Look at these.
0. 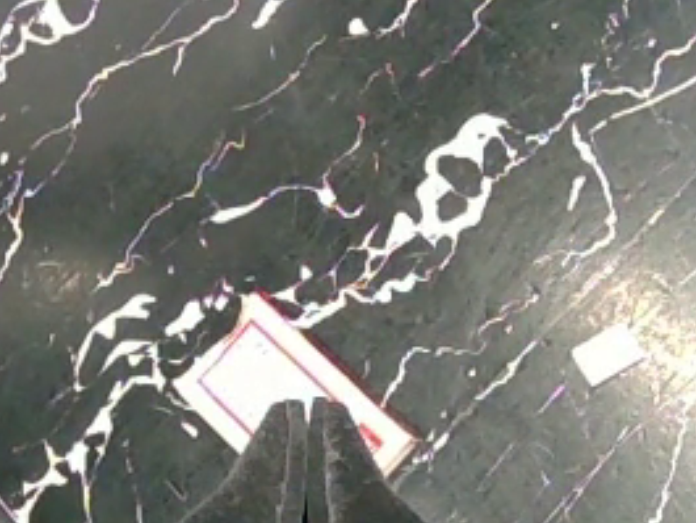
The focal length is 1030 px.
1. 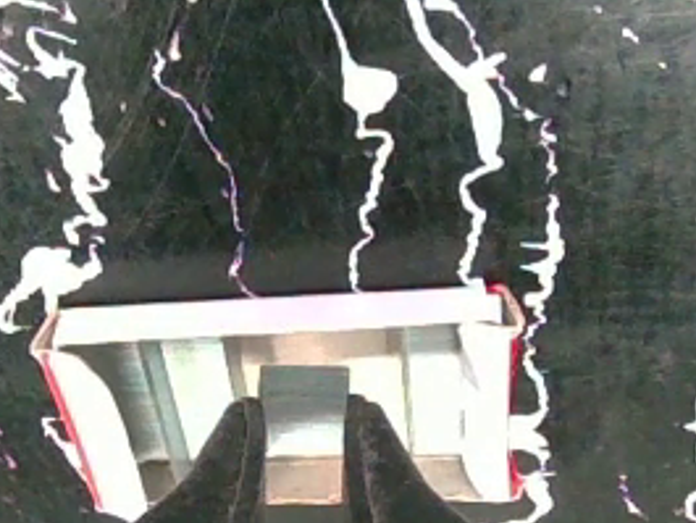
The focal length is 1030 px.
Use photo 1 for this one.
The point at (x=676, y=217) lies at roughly 14.5 centimetres from the camera.
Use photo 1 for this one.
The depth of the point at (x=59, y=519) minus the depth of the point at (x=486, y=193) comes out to 4.8 centimetres.
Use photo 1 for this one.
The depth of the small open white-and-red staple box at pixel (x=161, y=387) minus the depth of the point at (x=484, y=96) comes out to 3.2 centimetres.
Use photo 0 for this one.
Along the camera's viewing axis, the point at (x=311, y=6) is 34.9 centimetres out.
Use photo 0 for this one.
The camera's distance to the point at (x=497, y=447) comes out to 30.5 centimetres.
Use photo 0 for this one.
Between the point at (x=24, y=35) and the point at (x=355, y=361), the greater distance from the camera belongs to the point at (x=24, y=35).
